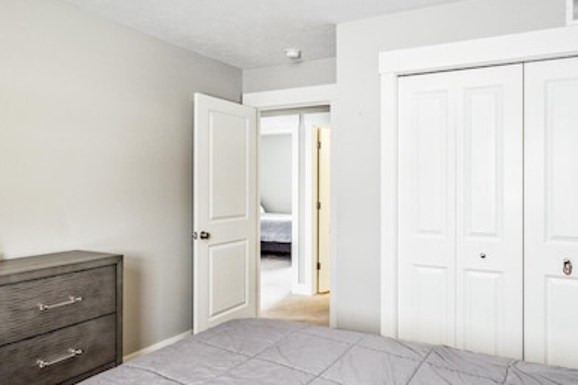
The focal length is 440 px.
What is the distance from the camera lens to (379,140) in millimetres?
2777

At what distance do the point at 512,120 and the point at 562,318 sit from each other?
113 centimetres

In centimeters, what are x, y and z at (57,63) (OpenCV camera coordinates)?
(-138, -78, 271)

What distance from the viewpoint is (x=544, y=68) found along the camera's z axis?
2.33 meters

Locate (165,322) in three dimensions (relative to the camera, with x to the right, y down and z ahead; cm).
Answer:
(-94, 100, 345)

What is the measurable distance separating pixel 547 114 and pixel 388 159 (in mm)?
926

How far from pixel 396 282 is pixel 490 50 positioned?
151cm

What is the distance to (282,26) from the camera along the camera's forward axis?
2.99 m

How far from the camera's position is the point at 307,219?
17.3 feet

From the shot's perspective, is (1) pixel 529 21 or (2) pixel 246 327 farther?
(1) pixel 529 21

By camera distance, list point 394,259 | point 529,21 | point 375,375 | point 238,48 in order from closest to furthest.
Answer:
point 375,375
point 529,21
point 394,259
point 238,48

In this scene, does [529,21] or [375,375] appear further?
[529,21]

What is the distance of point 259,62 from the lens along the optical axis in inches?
152

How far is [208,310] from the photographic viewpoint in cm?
348

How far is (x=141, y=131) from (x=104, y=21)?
29.8 inches

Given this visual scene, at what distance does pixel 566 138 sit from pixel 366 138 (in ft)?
3.77

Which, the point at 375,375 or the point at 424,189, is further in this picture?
the point at 424,189

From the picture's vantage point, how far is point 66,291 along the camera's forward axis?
2.33m

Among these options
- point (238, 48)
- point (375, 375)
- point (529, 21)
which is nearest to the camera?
point (375, 375)

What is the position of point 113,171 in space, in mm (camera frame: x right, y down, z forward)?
(-1180, -144, 3037)

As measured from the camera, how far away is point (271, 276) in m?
6.38

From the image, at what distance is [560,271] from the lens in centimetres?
232

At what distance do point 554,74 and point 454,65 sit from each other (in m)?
0.54
